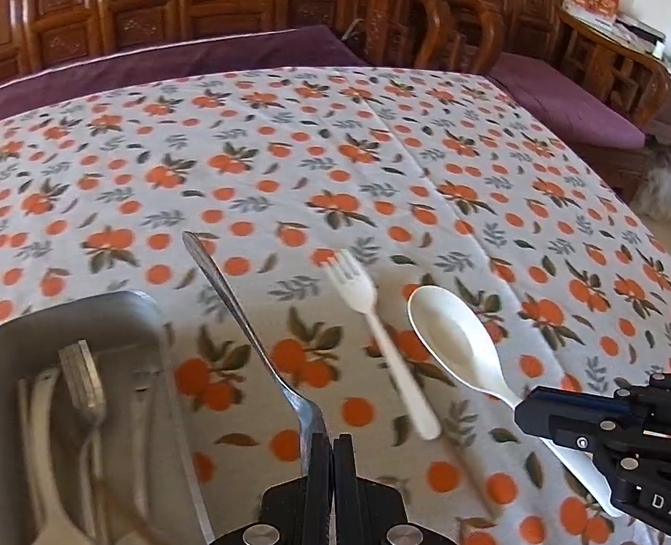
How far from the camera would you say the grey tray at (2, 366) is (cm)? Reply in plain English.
The distance from the camera to the grey tray at (2, 366) is 21.9 cm.
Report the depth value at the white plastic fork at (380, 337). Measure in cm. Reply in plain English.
From the viewpoint of this photo, the white plastic fork at (380, 337) is 30.4 cm away.
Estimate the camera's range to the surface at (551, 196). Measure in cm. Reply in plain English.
The camera is separated from the surface at (551, 196) by 48.4 cm.
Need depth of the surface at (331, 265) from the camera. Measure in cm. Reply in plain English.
The range from the camera to the surface at (331, 265) is 35.3 cm.
